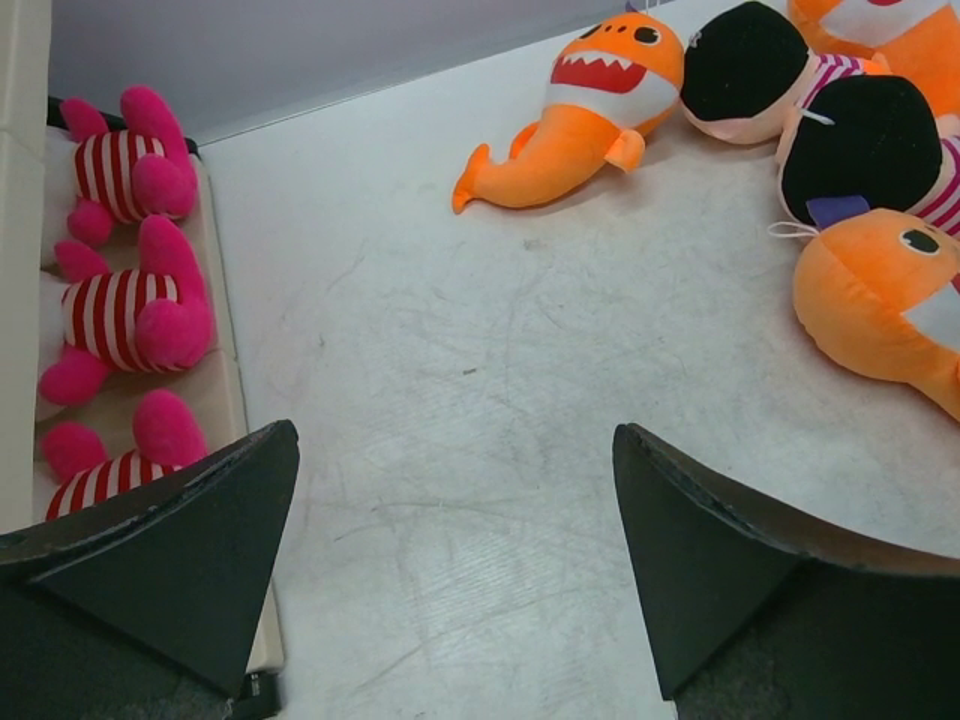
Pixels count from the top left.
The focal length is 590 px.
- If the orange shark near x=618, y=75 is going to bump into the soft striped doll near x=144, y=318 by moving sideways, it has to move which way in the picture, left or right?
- left
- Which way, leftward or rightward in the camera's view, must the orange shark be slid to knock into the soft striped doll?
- leftward
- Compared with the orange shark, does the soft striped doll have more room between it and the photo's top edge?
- yes
